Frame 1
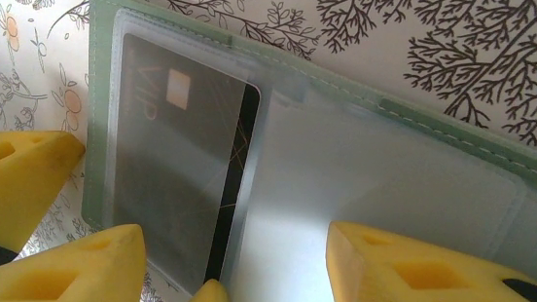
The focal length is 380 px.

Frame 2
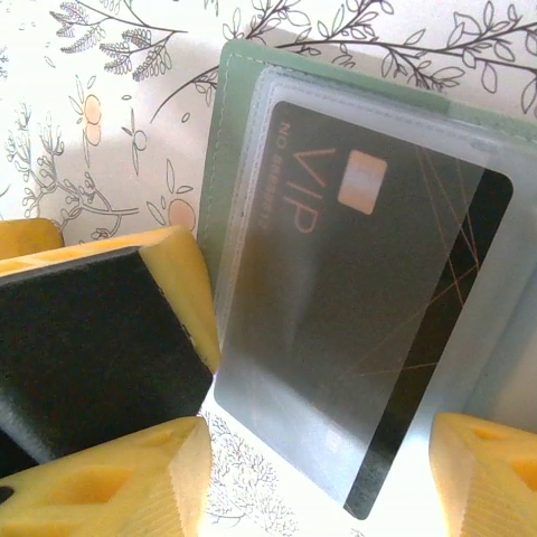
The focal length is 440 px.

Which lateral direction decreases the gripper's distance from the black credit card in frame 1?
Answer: Left
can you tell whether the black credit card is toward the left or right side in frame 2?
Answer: Right
